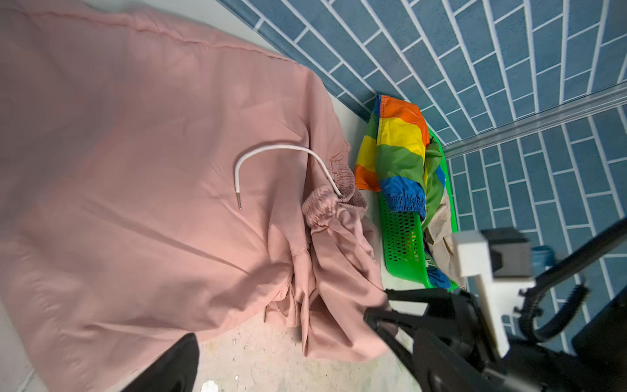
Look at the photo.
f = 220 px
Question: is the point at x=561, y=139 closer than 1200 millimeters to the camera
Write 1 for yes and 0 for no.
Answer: 1

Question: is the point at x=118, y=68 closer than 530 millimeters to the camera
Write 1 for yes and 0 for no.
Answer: 1

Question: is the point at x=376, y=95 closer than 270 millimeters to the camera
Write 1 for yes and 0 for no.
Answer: 0

